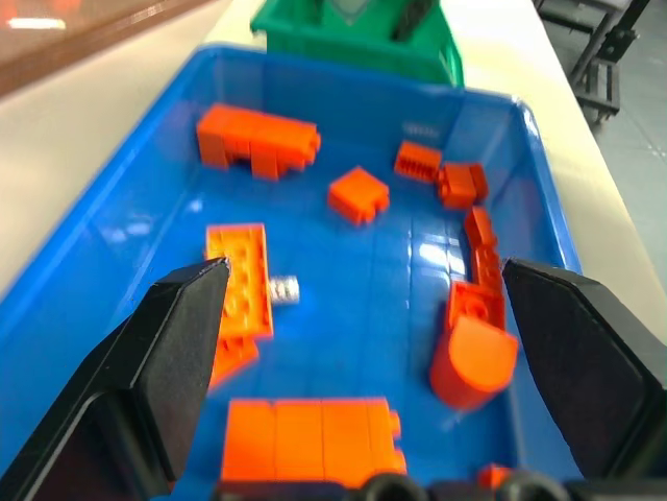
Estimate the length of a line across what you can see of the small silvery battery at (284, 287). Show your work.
Physical size ≈ 1.4 cm
Edges: (284, 277), (284, 304)
Size in the image = 304 − 277 = 27 px
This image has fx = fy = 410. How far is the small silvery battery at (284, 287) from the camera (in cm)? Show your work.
Depth = focal length × physical size ÷ size in the image = 410 × 1.4 ÷ 27 = 21.3 cm
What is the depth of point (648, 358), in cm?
6.0
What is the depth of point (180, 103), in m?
0.24
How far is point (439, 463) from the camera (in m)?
0.18
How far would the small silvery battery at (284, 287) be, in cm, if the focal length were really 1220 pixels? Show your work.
Depth = focal length × physical size ÷ size in the image = 1220 × 1.4 ÷ 27 = 63.3 cm
